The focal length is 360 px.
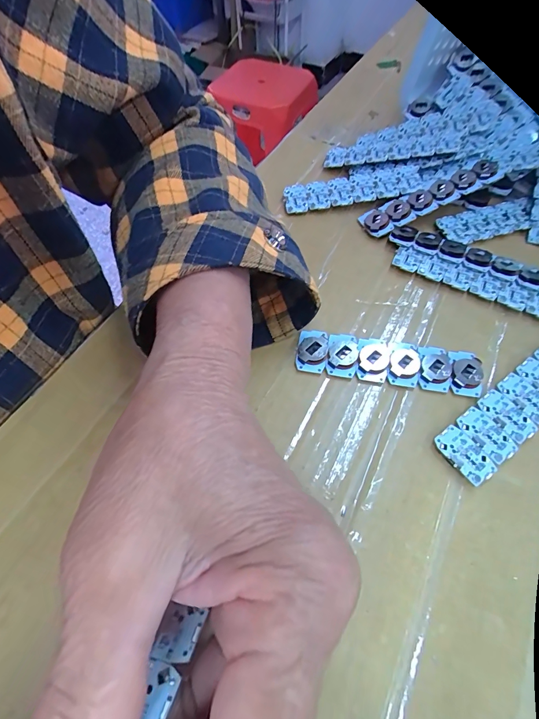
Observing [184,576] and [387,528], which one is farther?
[387,528]

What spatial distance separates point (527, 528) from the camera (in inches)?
6.82

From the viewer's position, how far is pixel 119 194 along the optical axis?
0.222 meters

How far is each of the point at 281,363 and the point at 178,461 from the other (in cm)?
12.9

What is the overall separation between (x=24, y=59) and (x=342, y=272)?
0.203 meters

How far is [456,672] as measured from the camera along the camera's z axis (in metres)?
0.145

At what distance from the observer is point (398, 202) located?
0.281 meters

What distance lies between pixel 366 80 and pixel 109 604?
0.562m

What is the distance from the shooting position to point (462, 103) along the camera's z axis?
1.002 ft

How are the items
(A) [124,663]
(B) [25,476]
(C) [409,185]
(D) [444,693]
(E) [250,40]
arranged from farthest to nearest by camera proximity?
(E) [250,40], (C) [409,185], (B) [25,476], (D) [444,693], (A) [124,663]

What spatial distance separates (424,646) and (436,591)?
22mm

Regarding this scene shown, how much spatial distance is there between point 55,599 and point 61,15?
0.259m

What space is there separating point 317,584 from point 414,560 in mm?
110

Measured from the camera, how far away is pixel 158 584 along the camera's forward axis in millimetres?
86

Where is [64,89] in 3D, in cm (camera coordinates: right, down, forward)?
(-9.4, -12.4, 16.5)

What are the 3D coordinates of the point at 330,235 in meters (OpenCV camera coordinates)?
(0.048, -0.097, 0.280)

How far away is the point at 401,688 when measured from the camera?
5.61 inches

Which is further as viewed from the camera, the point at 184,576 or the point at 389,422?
the point at 389,422

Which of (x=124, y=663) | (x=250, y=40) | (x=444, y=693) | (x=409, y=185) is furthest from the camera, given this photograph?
(x=250, y=40)

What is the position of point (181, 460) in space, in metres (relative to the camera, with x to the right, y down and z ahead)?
(-0.023, 0.027, 0.096)

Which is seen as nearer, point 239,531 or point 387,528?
point 239,531

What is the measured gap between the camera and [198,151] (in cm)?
20.9

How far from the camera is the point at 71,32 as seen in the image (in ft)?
0.536
